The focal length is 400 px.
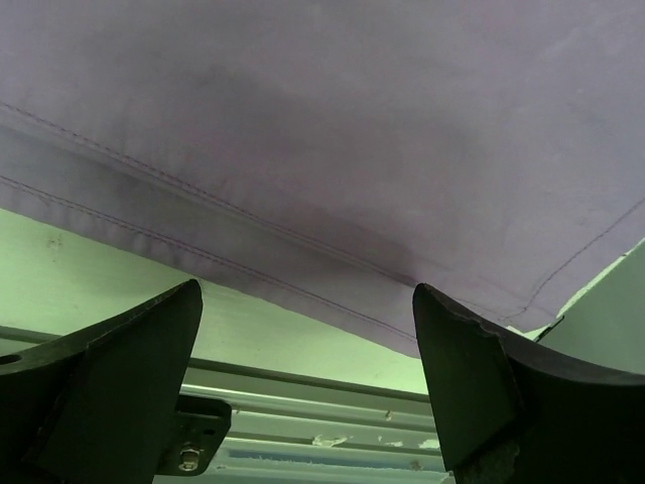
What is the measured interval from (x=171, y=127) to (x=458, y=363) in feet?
0.336

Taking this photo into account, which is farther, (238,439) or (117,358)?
(238,439)

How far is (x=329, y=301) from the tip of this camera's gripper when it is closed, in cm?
2.1

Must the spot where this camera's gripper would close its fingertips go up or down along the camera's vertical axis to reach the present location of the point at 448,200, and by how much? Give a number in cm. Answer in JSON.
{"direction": "up", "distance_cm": 3.4}

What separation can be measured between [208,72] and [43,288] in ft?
0.336

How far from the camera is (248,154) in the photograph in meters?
0.121

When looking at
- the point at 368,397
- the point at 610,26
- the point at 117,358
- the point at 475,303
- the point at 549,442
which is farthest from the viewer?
the point at 368,397

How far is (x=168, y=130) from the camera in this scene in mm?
113

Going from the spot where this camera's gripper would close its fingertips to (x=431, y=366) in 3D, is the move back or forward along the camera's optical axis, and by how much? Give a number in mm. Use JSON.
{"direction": "back", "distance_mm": 22}

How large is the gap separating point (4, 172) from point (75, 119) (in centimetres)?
2.9

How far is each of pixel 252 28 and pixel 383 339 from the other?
142 millimetres

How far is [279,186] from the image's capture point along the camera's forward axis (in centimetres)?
12.9

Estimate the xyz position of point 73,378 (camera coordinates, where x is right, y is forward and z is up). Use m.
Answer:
(-0.046, 0.072, -0.024)

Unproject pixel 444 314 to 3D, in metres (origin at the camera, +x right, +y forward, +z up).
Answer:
(0.036, 0.115, -0.019)

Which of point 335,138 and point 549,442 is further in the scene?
point 335,138

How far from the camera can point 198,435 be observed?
217 millimetres

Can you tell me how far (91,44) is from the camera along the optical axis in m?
0.097

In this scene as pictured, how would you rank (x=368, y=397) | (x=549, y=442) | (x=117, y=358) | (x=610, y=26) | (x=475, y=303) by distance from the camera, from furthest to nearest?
(x=368, y=397) > (x=475, y=303) > (x=610, y=26) > (x=117, y=358) > (x=549, y=442)

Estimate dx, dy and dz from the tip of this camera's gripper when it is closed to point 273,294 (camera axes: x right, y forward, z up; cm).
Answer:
(-1.4, 1.1, -0.3)

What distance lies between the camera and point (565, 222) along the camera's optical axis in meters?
0.156

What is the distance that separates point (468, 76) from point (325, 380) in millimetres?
163

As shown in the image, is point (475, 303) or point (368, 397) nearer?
point (475, 303)

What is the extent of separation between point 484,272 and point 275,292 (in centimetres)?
8.8

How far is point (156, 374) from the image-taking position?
0.109 metres

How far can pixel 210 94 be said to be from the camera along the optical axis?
0.108m

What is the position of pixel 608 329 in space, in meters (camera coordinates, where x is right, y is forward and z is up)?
(0.157, 0.215, -0.045)

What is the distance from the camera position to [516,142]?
0.426 feet
